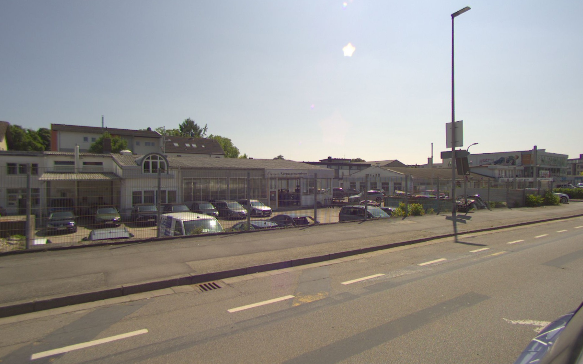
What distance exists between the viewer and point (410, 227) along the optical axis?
1073 centimetres

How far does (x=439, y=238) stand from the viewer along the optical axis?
9269 mm

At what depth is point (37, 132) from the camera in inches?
2553

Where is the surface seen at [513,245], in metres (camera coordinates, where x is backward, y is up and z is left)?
(-8.36, -1.56, -5.68)

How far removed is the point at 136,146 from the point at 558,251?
228 feet

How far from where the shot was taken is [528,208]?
18542 mm

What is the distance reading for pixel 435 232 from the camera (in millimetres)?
9985

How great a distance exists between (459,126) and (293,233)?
35.6ft

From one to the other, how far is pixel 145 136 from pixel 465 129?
61.3 metres

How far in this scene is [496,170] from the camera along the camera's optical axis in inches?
3106

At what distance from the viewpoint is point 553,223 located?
535 inches

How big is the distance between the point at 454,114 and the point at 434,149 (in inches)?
692

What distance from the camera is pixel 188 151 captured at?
223 ft

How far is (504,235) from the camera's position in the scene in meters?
10.2

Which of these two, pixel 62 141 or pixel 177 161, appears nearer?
pixel 177 161

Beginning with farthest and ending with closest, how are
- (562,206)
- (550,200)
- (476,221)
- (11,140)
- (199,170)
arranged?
(11,140) > (199,170) > (550,200) > (562,206) > (476,221)

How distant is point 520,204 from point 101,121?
72512mm

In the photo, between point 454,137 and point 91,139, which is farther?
point 91,139

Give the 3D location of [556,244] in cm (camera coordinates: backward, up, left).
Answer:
(-836, -154, -675)

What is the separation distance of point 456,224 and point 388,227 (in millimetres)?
3175

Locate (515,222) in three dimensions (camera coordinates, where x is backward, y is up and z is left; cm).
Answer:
(-1272, -152, -870)

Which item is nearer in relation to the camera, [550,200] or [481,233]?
[481,233]

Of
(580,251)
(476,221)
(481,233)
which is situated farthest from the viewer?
(476,221)
